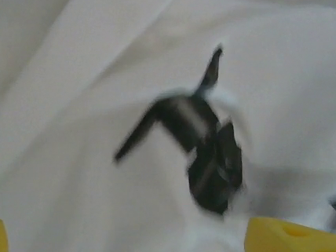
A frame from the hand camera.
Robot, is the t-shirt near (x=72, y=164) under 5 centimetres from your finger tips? no
